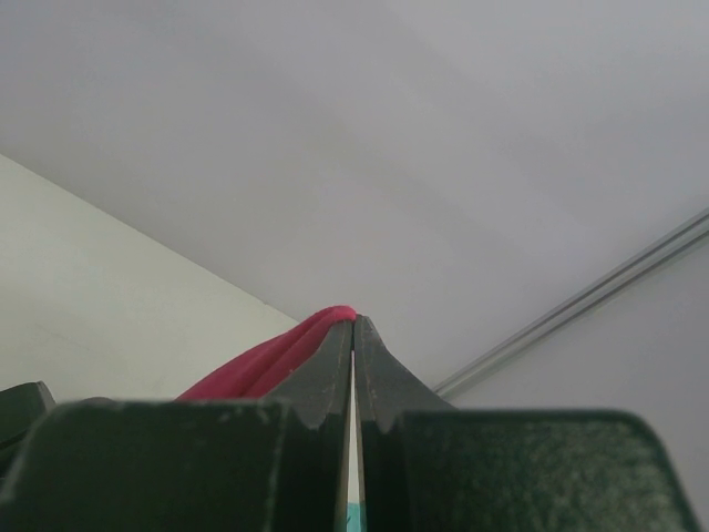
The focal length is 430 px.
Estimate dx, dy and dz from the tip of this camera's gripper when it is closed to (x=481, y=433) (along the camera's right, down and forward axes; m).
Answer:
(0.011, -0.006, -0.118)

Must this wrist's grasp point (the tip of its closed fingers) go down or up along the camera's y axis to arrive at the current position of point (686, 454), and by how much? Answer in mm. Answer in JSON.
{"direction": "down", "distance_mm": 210}

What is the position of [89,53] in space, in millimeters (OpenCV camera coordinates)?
(-381, -311, 611)

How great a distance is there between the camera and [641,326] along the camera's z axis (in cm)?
67.6

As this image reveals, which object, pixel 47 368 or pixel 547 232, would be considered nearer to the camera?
pixel 47 368

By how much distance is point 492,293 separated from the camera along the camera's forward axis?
2.646 ft

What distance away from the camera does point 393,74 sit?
0.586 metres

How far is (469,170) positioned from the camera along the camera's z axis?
0.660m

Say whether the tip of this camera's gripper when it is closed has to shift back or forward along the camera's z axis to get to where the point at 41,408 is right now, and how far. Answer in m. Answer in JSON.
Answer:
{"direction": "forward", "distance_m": 0.176}

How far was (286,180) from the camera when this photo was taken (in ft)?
2.304

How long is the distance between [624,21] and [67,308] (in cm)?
85.1

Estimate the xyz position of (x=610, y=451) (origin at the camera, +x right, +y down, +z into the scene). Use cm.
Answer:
(1.9, 1.3, 3.1)

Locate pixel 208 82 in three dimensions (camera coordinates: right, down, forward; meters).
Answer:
(-0.212, -0.272, 0.618)

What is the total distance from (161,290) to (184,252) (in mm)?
98

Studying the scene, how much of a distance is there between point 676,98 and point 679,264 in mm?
262

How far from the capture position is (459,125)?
2.033ft

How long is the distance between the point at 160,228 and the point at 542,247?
26.85 inches

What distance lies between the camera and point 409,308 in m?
0.851

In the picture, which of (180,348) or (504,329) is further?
(504,329)

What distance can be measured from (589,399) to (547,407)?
0.078m

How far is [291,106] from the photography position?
628 mm

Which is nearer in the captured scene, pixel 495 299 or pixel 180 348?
pixel 180 348

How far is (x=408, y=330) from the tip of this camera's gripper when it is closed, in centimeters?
75.7

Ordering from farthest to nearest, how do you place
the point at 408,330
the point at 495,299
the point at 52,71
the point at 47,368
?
the point at 408,330
the point at 495,299
the point at 52,71
the point at 47,368

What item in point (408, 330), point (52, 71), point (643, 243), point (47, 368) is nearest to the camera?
point (47, 368)

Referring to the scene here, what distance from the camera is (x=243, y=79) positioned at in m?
0.611

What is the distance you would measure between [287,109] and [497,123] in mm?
304
